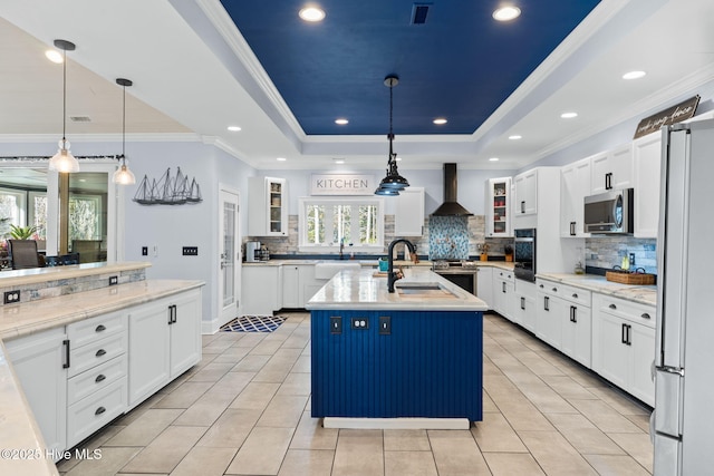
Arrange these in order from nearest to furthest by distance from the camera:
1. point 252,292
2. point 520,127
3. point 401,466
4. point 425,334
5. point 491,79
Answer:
point 401,466 → point 425,334 → point 491,79 → point 520,127 → point 252,292

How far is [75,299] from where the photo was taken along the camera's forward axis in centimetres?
289

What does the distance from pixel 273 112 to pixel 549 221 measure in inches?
140

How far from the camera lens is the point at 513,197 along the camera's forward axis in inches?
259

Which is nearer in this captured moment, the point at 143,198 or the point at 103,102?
the point at 103,102

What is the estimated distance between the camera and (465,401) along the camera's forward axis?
282 cm

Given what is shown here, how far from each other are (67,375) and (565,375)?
4015 mm

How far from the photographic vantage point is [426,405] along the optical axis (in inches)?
111

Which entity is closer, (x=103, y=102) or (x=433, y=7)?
(x=433, y=7)

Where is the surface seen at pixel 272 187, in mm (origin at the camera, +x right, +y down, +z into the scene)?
(-1459, -870, 7148)

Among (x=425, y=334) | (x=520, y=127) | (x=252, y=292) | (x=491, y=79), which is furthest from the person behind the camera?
(x=252, y=292)

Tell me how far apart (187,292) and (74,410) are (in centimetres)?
153

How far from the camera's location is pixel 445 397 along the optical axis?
282 cm

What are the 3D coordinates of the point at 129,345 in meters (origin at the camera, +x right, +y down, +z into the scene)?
(-1.61, 0.76, 2.93)

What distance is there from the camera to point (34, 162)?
5.76 metres

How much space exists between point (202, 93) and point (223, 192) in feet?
7.53

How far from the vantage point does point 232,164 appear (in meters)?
6.27

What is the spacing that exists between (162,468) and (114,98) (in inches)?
148

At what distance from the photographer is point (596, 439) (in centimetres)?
269

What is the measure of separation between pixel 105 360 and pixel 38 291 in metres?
0.72

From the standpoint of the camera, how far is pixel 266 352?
4641mm

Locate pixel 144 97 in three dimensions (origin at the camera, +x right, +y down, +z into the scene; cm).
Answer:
(-199, -131, 386)

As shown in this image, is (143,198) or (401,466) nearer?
(401,466)
